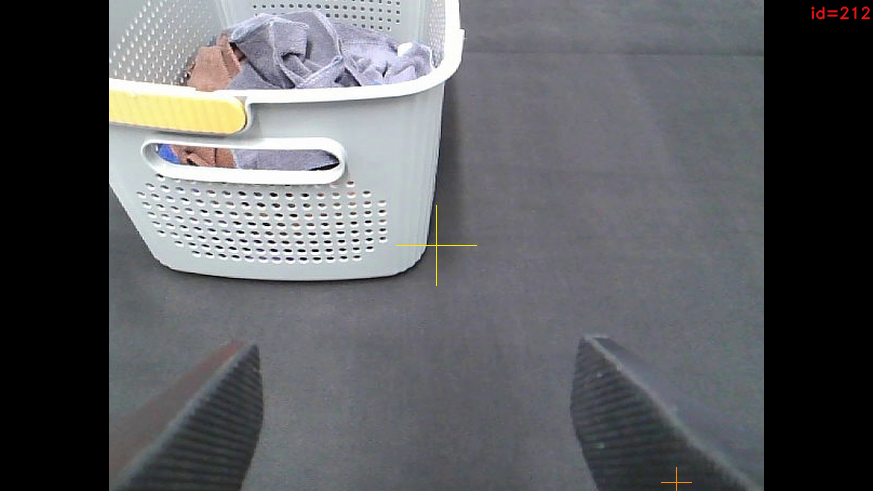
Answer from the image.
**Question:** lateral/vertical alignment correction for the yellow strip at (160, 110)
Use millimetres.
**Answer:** The move is 134 mm left and 33 mm up.

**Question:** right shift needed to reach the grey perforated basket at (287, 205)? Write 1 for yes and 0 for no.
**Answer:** 0

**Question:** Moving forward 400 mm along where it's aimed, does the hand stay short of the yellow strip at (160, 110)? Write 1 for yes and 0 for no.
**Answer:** 0

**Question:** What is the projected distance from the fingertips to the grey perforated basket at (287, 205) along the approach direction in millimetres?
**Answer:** Around 241 mm to go.

